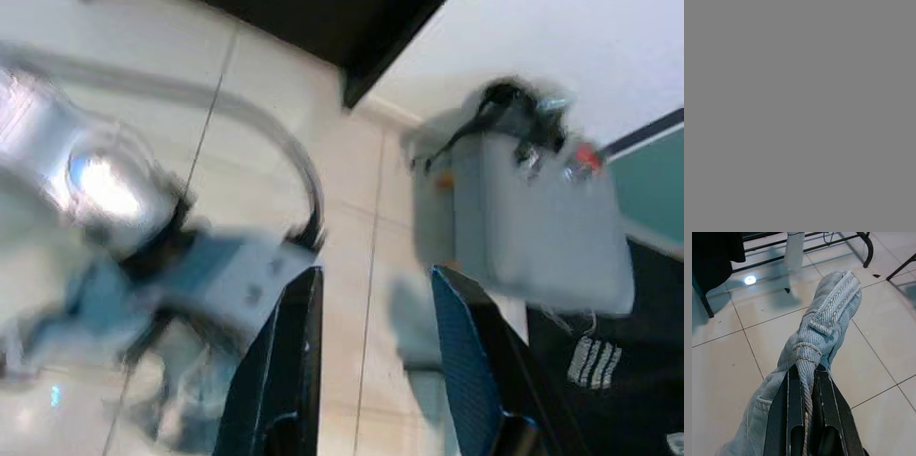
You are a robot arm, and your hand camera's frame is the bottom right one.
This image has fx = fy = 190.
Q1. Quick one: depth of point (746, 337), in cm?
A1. Depth: 91.8 cm.

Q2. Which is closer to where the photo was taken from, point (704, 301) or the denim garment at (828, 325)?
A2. the denim garment at (828, 325)

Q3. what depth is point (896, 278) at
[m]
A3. Around 1.221 m.

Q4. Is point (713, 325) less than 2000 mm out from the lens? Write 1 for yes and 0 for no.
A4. 1

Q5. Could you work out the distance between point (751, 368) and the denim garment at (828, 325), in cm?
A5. Roughly 80.1 cm.

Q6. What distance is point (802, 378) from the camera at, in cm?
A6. Depth: 8.2 cm.

